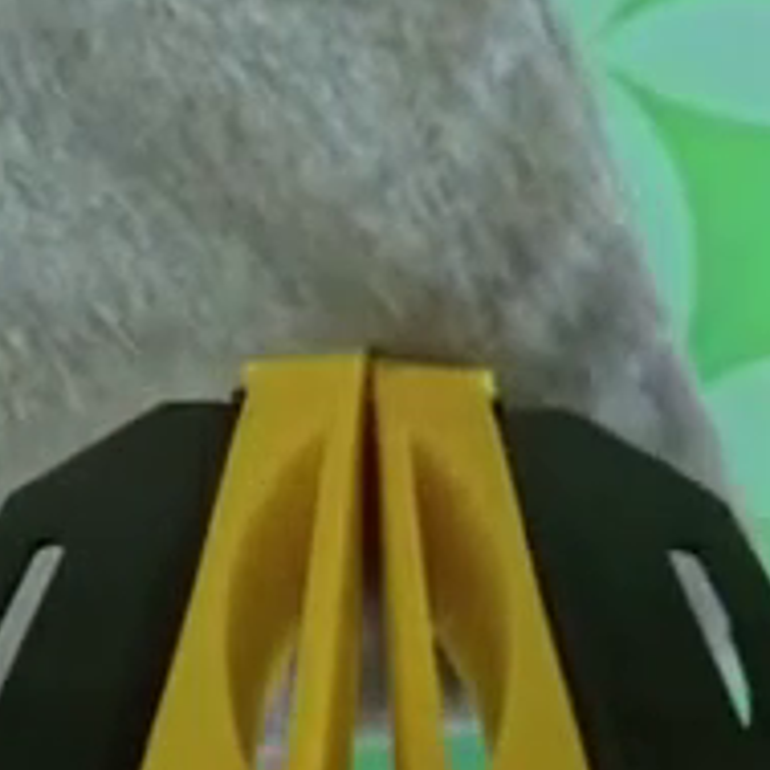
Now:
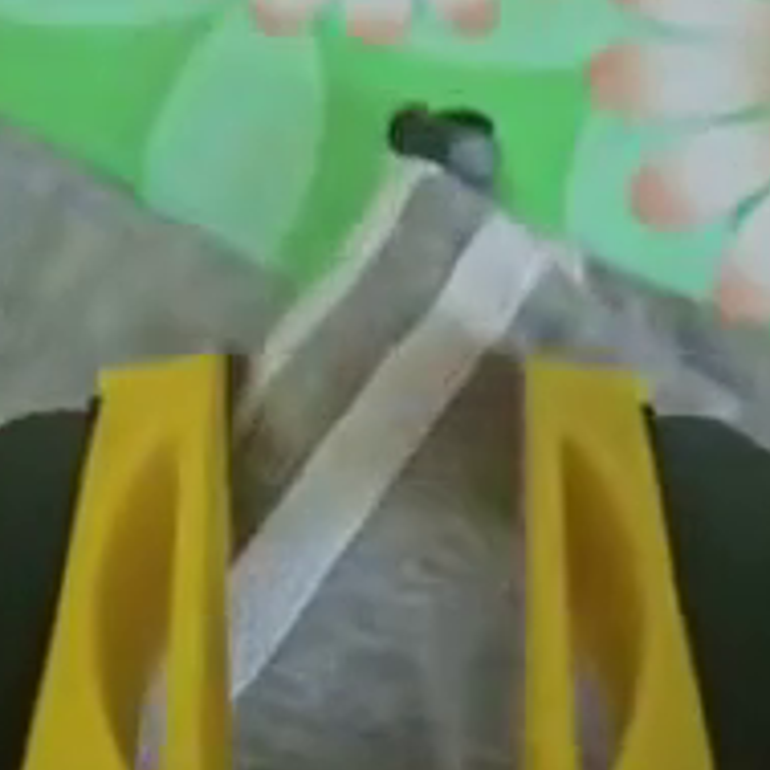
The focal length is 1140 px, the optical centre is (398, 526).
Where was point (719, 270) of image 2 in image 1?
hidden
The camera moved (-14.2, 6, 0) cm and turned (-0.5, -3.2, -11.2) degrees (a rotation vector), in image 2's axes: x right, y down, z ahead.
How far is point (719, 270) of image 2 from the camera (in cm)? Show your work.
Same point in image 1: hidden, so can't triangulate
Estimated depth ≈ 21.2 cm
